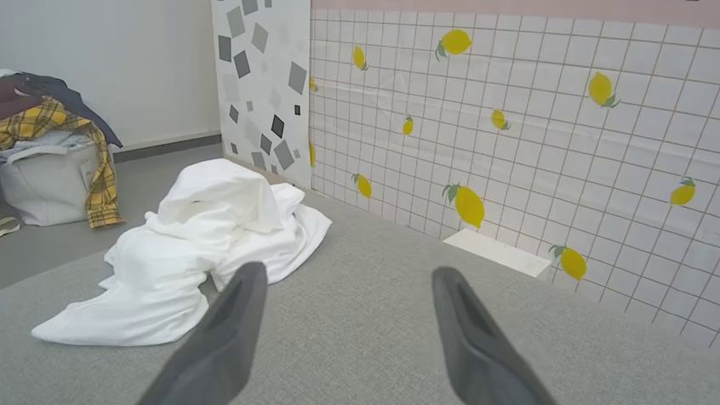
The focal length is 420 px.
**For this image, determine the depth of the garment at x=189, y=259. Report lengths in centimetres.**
Depth: 35.2 cm.

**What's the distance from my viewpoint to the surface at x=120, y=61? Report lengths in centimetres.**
169.0 cm, roughly.

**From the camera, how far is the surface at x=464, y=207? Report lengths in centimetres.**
About 104.3 cm.

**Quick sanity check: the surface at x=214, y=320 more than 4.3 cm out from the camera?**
yes

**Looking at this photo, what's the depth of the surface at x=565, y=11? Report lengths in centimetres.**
Estimated at 80.7 cm.

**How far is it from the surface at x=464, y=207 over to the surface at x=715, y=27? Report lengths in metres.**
roughly 0.543 m

